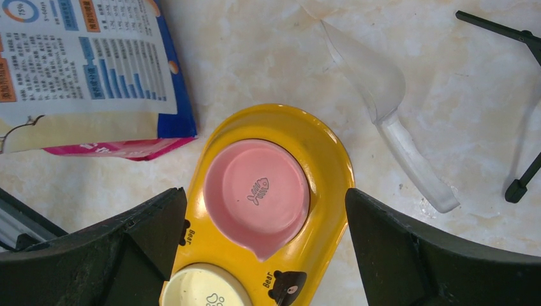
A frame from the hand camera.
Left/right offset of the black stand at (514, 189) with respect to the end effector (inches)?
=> 9 in to the right
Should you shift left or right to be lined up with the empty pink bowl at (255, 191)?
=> left
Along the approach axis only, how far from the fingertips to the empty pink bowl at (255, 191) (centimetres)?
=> 11 cm
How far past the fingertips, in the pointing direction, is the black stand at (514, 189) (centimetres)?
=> 6 cm
